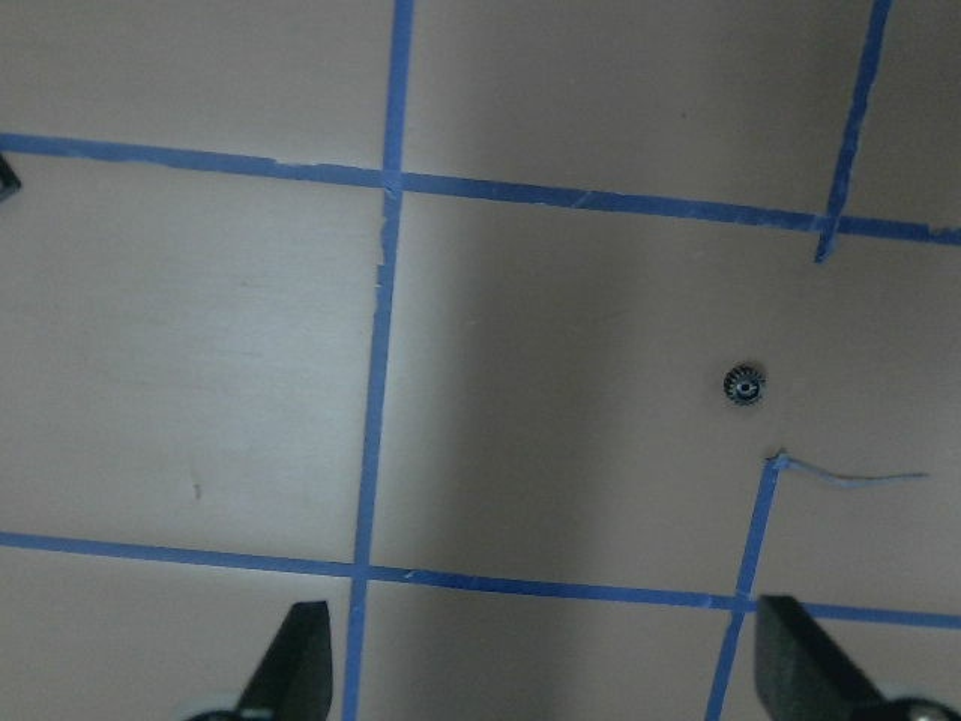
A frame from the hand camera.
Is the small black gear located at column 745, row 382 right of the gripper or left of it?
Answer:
right
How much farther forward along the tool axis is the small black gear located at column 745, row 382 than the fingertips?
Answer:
24.4 cm
